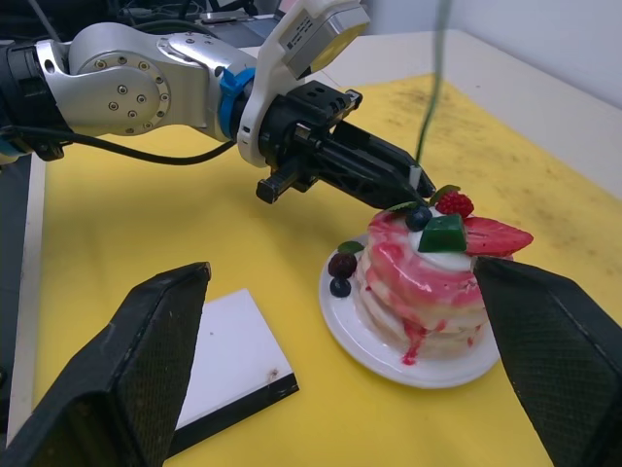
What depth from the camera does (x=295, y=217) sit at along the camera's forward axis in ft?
1.026

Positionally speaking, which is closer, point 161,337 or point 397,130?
point 161,337

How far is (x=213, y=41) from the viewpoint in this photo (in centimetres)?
24.8

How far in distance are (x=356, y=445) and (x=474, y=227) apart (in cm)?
13.1

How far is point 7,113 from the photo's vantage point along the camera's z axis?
21.0 centimetres

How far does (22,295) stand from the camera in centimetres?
24.4

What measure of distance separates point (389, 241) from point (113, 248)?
0.655 feet

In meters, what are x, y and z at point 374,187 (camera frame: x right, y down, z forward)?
(0.037, -0.029, 0.218)

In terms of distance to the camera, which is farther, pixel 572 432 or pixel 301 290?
pixel 301 290

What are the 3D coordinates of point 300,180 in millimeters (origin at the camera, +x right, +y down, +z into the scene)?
(-6, -35, 235)

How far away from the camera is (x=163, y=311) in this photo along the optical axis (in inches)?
2.81

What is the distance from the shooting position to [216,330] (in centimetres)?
22.5

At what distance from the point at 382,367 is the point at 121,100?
0.728ft

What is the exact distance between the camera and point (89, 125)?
0.228 metres

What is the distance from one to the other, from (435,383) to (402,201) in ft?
0.345

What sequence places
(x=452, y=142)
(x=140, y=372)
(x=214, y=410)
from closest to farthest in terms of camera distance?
(x=140, y=372) → (x=214, y=410) → (x=452, y=142)

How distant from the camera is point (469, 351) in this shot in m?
0.213

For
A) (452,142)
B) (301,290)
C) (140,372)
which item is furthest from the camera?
(452,142)

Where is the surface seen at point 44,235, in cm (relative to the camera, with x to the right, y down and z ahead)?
(-20.2, -0.2, 28.0)

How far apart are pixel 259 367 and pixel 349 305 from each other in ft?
0.230

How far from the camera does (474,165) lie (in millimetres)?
410

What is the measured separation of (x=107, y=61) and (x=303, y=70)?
112 mm
